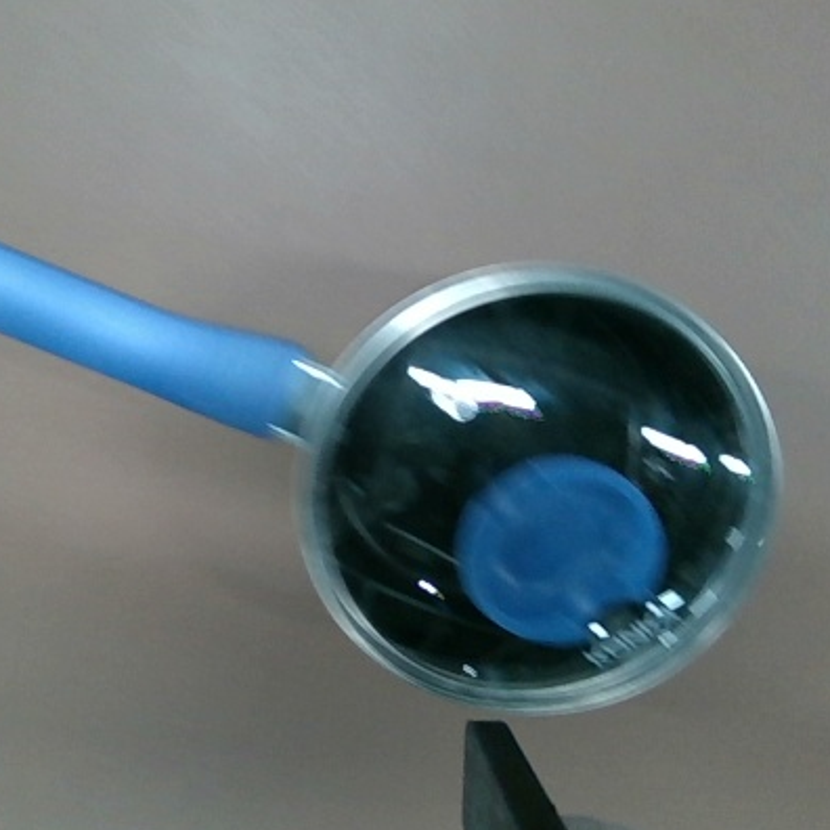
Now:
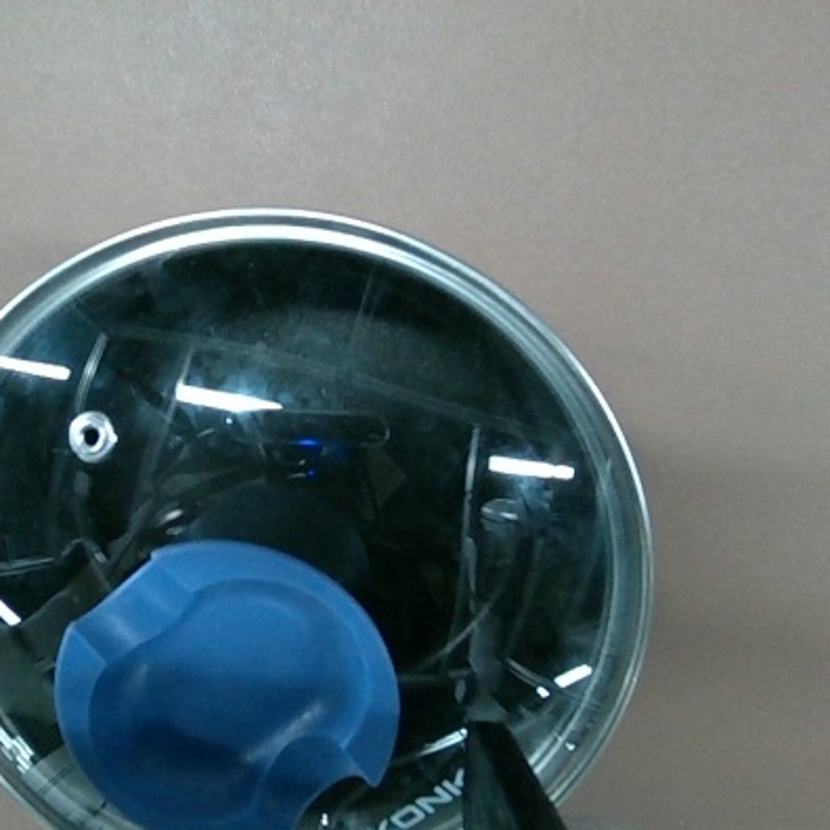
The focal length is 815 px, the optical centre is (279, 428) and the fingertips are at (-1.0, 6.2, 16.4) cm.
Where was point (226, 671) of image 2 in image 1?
[567, 531]
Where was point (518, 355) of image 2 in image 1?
[700, 361]
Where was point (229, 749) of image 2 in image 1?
[560, 578]
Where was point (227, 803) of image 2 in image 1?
[551, 611]
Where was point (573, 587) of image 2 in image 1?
[727, 503]
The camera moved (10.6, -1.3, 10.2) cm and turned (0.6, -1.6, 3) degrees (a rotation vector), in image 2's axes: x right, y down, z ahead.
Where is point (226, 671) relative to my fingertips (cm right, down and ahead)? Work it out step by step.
In image 1: (567, 531)
Lens distortion: small
Without the rotation = (567, 531) rotated by (-0.6, 1.6, -3) degrees = (599, 525)
Shift in x = 599 − 226 = 373 px
Pixels from centre = 599 − 279 = 320 px
Depth = (focal length × move right − pixels from centre × move ahead) / shift = (815 × 10.6 − 320 × 10.2) / 373 = (8639 − 3264) / 373 = 5375 / 373 = 14.4 cm
Right of the camera = (x − centre x) × depth / focal length = (226 − 279) × 14.4 / 815 = -0.9 cm
Down from the camera = (y − centre y) × depth / focal length = (671 − 428) × 14.4 / 815 = 4.3 cm
Offset = (right, down, depth) − fingertips = (-0.9, 4.3, 14.4) − (-1.0, 6.2, 16.4) = (0.1, -1.9, -2.0) cm
Would the fingertips close on that exact spot? no
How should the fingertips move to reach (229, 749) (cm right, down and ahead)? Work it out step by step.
In image 1: (560, 578)
Lens distortion: small
Without the rotation = (560, 578) rotated by (-0.6, 1.6, -3) degrees = (594, 573)
Shift in x = 594 − 229 = 365 px
Pixels from centre = 594 − 279 = 315 px
Depth = (focal length × move right − pixels from centre × move ahead) / shift = (815 × 10.6 − 315 × 10.2) / 365 = (8639 − 3213) / 365 = 5426 / 365 = 14.9 cm
Right of the camera = (x − centre x) × depth / focal length = (229 − 279) × 14.9 / 815 = -0.9 cm
Down from the camera = (y − centre y) × depth / focal length = (749 − 428) × 14.9 / 815 = 5.9 cm
Offset = (right, down, depth) − fingertips = (-0.9, 5.9, 14.9) − (-1.0, 6.2, 16.4) = (0.1, -0.3, -1.5) cm
Would the fingertips close on that exact spot? yes
